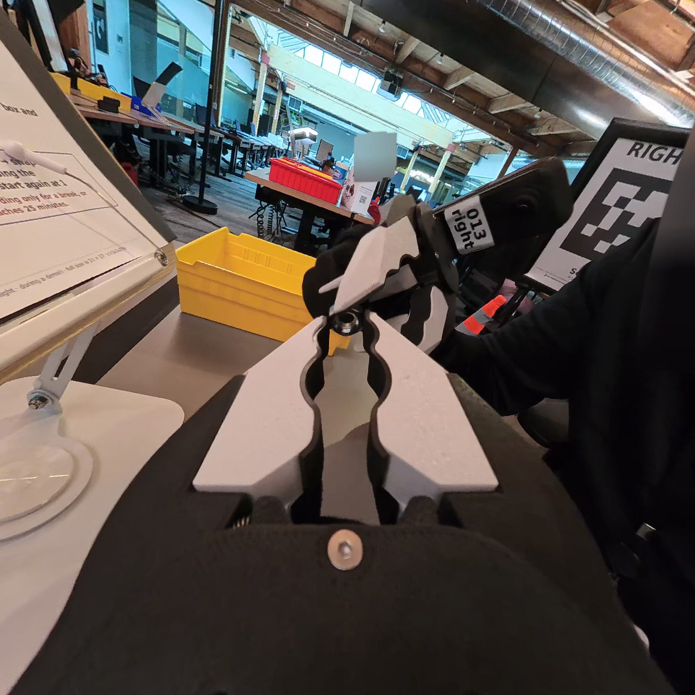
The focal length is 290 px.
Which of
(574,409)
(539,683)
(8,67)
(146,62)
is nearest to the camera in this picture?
(539,683)

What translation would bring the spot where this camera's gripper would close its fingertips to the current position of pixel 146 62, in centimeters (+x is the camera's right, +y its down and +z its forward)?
(-338.2, -478.5, 475.2)

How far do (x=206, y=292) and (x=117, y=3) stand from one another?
7.44 metres

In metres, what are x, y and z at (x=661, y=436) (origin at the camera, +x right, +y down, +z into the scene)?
(0.299, 0.084, 0.277)

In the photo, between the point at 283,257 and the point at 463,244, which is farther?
the point at 283,257

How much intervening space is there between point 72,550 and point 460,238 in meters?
0.37

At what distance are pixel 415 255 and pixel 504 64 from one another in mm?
4753

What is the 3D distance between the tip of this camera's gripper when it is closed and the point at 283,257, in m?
0.52

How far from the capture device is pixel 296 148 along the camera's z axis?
130.89 inches

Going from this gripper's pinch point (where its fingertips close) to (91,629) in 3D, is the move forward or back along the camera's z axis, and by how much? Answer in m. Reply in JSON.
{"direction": "back", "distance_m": 0.108}

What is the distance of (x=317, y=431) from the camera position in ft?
0.25

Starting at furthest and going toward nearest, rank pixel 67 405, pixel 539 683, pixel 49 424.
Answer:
pixel 67 405, pixel 49 424, pixel 539 683

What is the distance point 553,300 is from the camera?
390mm

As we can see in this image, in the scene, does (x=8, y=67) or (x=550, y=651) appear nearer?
(x=550, y=651)

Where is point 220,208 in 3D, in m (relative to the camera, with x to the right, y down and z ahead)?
(-1.637, -1.801, 3.773)

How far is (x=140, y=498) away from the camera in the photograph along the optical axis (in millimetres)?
60

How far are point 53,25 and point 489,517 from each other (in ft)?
5.61

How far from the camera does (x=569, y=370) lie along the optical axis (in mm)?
377

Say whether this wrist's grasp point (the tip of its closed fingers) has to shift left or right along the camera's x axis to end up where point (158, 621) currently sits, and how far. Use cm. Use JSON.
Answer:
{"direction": "left", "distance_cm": 2.7}

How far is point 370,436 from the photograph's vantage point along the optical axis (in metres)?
0.08

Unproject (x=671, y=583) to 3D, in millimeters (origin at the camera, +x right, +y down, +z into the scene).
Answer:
(294, 214, 265)

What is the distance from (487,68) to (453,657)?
4.93 m

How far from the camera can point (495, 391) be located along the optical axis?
42.7cm

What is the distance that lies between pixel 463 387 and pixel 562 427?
1.549 feet

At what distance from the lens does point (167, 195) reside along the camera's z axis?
3427mm

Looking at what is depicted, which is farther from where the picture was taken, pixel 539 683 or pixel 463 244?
pixel 463 244

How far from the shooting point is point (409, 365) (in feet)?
0.32
